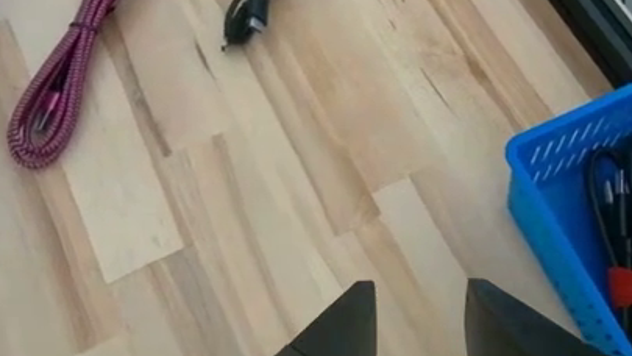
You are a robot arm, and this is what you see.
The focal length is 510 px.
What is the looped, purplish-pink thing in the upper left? It is a bundled cable with a braided-looking cover.
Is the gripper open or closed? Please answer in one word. Open
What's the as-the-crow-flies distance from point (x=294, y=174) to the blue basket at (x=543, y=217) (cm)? 13.1 centimeters
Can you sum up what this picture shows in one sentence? A gripper's dark jaws are over a wooden surface with a bundled purple-pink cable, a black connector and a blue plastic basket holding cables.
